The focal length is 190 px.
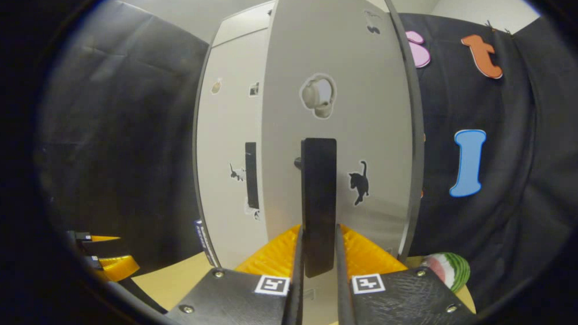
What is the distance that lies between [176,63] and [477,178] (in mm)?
1479

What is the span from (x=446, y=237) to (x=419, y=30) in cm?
109.0

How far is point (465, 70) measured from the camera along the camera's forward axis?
38.8 cm

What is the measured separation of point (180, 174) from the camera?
82.0 cm

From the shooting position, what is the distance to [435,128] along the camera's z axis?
515mm

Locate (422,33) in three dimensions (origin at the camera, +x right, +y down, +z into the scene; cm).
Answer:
(55.5, -64.5, 45.1)

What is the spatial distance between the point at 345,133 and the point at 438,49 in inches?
31.25

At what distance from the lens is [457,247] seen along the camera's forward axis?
0.50 m

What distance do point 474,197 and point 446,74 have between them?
60.0 cm

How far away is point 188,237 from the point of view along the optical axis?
2.858ft

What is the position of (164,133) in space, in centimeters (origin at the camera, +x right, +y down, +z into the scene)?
(-62.5, -14.3, 74.9)

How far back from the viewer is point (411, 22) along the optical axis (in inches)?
18.23

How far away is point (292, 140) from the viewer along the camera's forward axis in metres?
0.15

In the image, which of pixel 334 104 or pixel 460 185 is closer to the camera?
pixel 334 104

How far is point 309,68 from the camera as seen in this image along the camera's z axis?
0.15 m

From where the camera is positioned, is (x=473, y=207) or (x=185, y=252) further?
(x=185, y=252)

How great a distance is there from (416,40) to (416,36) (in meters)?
0.03

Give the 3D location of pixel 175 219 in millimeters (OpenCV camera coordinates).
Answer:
(-663, 372, 870)

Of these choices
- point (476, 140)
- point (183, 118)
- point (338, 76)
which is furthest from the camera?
point (183, 118)

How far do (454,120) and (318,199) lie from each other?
0.71m

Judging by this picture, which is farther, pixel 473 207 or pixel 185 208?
pixel 185 208

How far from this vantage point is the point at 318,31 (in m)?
0.15

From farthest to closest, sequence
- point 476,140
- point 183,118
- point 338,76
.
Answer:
point 183,118
point 476,140
point 338,76
